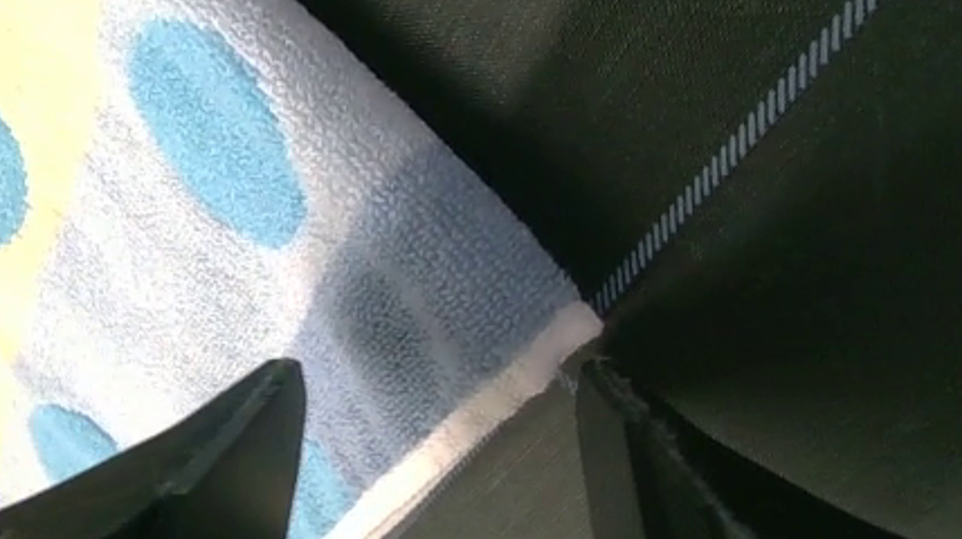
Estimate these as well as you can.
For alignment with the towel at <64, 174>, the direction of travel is left.
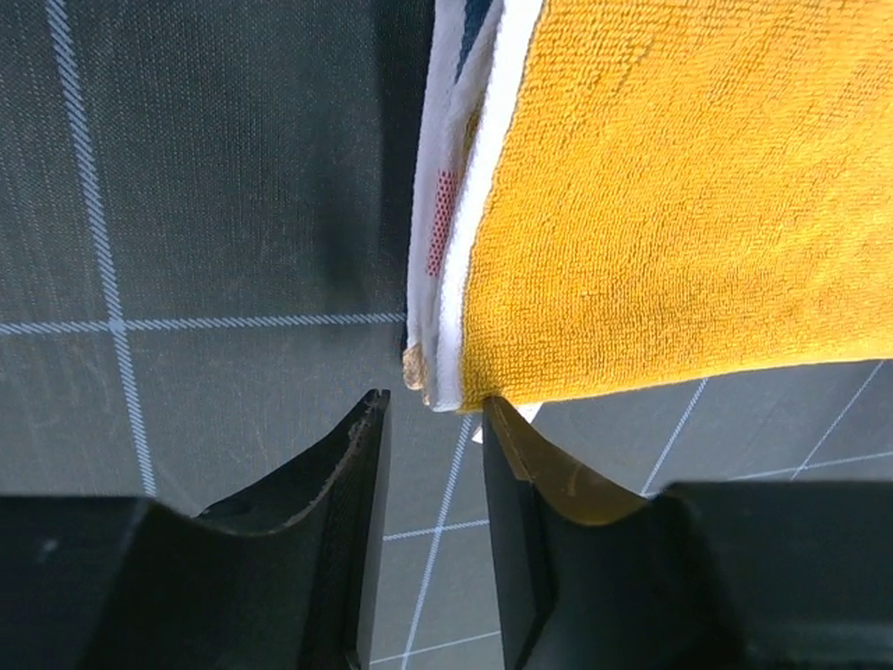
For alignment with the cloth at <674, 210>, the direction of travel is right.
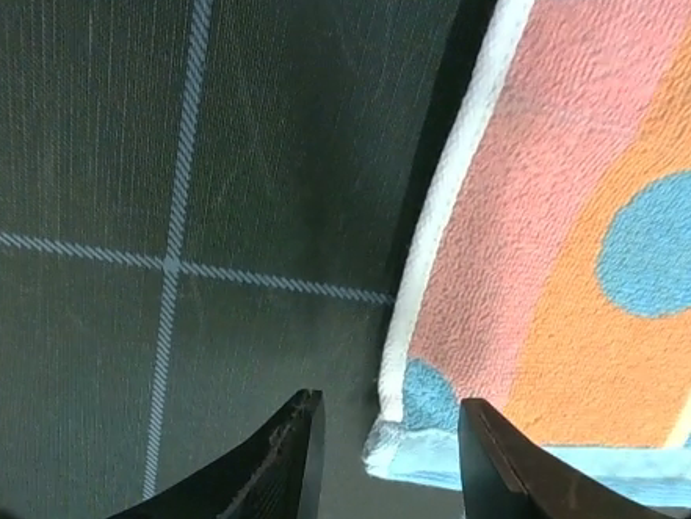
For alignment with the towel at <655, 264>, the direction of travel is right.
